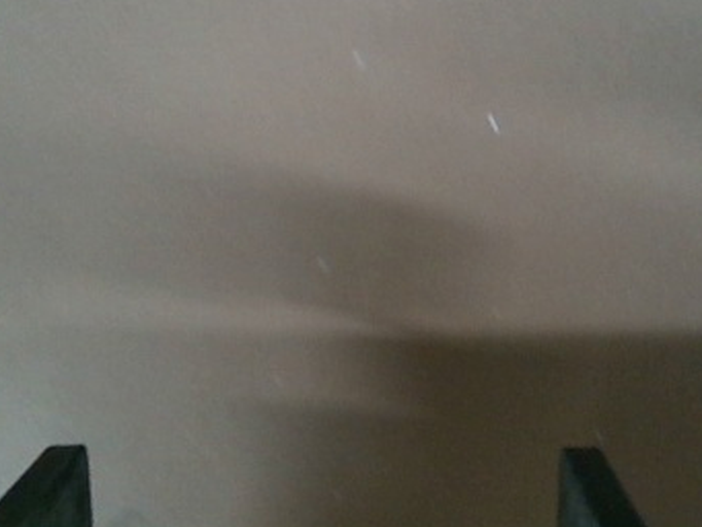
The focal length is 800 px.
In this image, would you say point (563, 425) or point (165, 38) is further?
point (563, 425)

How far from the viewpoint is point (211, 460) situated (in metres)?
0.252

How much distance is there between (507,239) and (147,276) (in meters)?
0.098

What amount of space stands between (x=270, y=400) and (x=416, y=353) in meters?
0.046

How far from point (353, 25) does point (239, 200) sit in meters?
0.055

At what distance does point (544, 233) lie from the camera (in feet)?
0.663

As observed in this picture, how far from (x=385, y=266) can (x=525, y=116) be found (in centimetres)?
5.4

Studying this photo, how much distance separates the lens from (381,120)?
7.54 inches

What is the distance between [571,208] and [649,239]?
22 millimetres

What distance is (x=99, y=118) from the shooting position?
0.199 meters

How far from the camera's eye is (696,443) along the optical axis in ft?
0.757

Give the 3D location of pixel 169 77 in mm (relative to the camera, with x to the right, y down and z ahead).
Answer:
(-44, -45, 191)

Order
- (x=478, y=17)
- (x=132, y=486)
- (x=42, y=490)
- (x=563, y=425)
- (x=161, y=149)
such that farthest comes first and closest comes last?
(x=132, y=486), (x=563, y=425), (x=161, y=149), (x=478, y=17), (x=42, y=490)

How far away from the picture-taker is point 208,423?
0.244m

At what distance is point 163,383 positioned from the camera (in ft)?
0.783

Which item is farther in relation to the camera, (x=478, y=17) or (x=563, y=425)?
(x=563, y=425)

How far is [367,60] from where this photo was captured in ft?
0.605

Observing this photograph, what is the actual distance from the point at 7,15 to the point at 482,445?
0.173 metres

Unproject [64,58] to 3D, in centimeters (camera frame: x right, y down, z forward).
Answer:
(-6.9, -5.0, 19.2)

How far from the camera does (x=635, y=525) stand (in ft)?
0.407

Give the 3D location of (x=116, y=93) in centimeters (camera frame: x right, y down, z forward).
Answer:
(-5.8, -4.2, 19.5)

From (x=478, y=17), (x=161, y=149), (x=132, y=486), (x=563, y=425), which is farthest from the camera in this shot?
(x=132, y=486)
